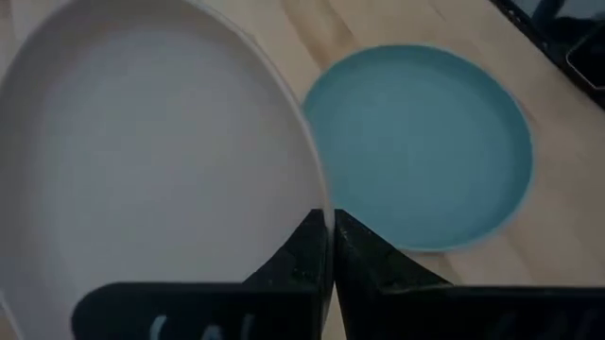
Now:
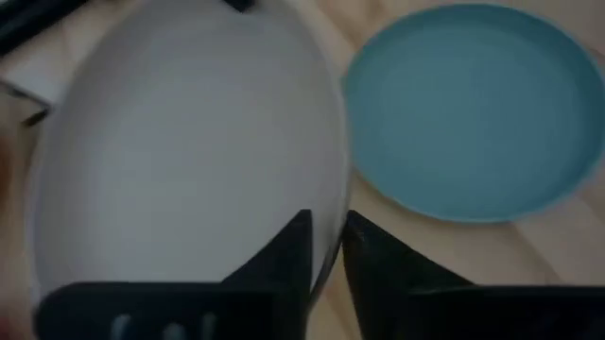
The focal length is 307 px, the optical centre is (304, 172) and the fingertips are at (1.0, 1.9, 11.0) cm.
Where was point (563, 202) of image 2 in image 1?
[490, 238]
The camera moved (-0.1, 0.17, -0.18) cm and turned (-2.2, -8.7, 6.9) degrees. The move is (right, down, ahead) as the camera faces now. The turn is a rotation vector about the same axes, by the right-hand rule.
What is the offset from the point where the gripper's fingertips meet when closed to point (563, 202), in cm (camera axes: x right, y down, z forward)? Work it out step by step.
Same point in image 1: (490, 238)
Lens distortion: small
With the camera's turn undone = (490, 238) rotated by (2.2, 8.7, -6.9) degrees = (566, 204)
Parallax in x = 566 - 563 = 3 px, too small to triangulate
Depth ≈ 20.8 cm
Right of the camera ≈ 17.8 cm
Down from the camera ≈ 2.0 cm
From the fingertips = (right, down, depth) - fingertips = (17.8, 2.0, 20.8) - (1.0, 1.9, 11.0) = (16.8, 0.1, 9.8) cm
Between the fingers? no
